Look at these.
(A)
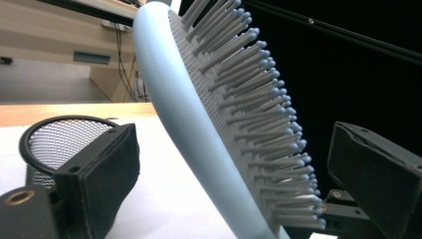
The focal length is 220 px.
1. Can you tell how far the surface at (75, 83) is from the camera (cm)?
173.6
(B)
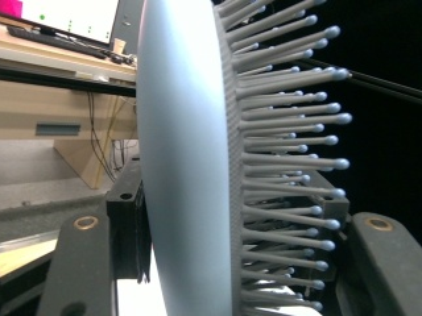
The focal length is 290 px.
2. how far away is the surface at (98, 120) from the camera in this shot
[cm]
145.7
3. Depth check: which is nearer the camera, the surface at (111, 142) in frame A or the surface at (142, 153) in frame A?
surface at (111, 142) in frame A
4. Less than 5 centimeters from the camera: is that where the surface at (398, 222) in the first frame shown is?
no
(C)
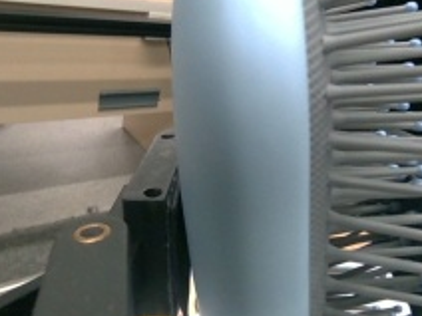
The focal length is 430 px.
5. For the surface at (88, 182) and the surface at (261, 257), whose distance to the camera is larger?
surface at (88, 182)
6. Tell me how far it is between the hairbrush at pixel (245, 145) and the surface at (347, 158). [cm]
2.5
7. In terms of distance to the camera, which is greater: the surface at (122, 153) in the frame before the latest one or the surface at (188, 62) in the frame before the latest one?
surface at (122, 153) in the frame before the latest one
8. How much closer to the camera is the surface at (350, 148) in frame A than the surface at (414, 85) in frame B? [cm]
85.7
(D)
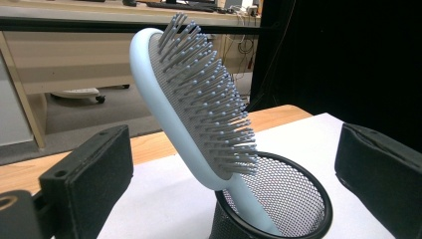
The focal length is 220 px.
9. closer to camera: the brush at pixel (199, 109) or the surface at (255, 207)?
brush at pixel (199, 109)
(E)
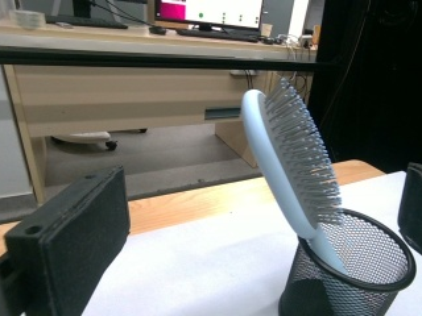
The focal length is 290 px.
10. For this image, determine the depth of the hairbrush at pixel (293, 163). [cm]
18.0
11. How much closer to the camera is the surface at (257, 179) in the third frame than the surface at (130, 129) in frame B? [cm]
159.0
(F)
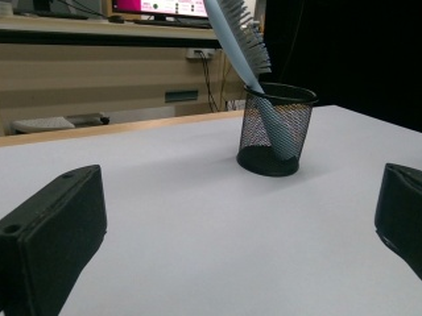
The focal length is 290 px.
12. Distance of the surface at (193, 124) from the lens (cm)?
50.1
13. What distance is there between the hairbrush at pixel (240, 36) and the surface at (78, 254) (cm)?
28.5
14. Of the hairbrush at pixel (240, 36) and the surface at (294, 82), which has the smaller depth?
hairbrush at pixel (240, 36)
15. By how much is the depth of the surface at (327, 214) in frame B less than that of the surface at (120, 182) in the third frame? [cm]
161.0
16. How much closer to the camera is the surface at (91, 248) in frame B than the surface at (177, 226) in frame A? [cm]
20.1
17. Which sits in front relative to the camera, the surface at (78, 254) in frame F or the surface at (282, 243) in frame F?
surface at (78, 254) in frame F
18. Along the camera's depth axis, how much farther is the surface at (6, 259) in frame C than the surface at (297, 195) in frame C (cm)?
119.4
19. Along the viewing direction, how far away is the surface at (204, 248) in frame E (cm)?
33.6
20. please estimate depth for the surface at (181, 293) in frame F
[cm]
19.1
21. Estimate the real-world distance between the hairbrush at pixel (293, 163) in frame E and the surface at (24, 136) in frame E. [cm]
130.8
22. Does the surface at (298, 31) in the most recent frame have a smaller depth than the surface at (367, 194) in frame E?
no
